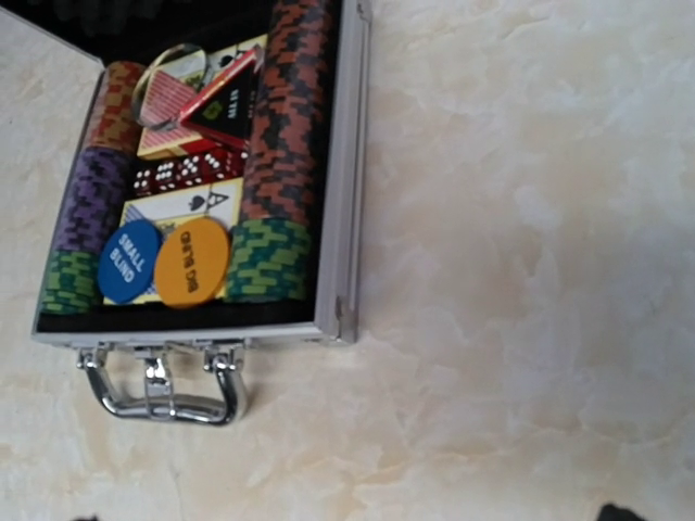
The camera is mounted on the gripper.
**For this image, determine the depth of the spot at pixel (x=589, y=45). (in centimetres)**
The estimated depth of the spot at pixel (x=589, y=45) from the camera is 24.6 centimetres.

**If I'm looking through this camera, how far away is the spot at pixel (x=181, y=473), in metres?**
The distance between the lens and the spot at pixel (x=181, y=473) is 0.269 metres.

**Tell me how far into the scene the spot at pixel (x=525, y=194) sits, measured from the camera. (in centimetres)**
The distance from the camera to the spot at pixel (x=525, y=194) is 23.7 centimetres.

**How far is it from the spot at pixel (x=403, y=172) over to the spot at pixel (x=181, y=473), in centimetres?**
The distance of the spot at pixel (x=403, y=172) from the spot at pixel (x=181, y=473) is about 19.0 centimetres.

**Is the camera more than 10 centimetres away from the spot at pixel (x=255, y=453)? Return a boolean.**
True

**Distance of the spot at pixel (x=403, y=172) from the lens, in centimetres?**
The spot at pixel (x=403, y=172) sits 27.0 centimetres from the camera.

